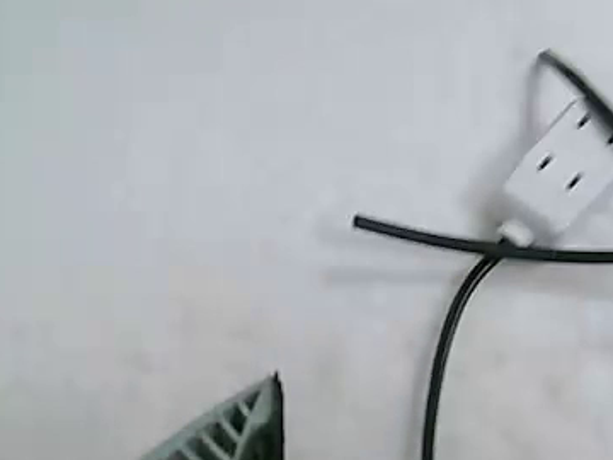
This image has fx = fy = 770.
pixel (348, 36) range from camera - 28 centimetres.
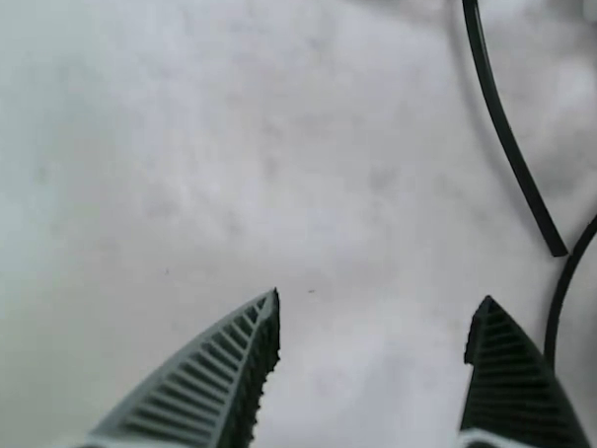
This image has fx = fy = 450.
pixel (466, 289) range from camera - 14 centimetres.
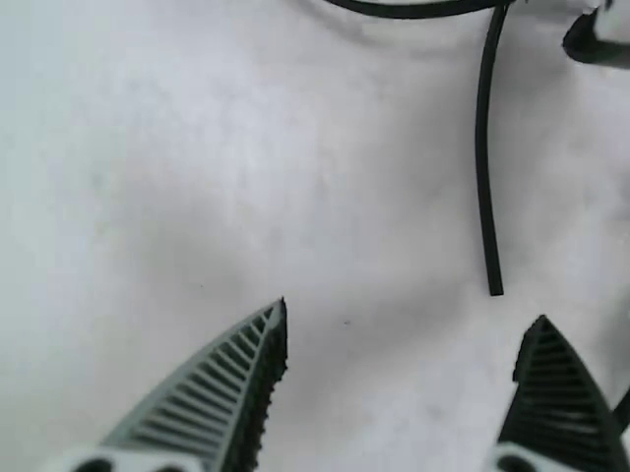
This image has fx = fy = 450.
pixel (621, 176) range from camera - 13 centimetres.
